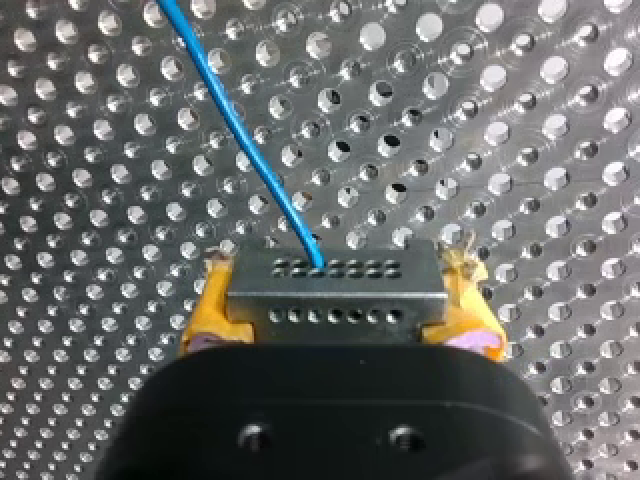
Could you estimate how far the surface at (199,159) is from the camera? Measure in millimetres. It's 254 millimetres away.
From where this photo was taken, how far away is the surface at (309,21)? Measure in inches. Roughly 8 inches.
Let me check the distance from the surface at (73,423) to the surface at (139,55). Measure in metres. ~0.24 metres
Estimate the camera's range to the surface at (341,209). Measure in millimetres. Its depth is about 248 millimetres.
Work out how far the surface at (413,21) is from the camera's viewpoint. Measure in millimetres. I'd say 205 millimetres.
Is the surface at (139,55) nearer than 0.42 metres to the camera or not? Yep
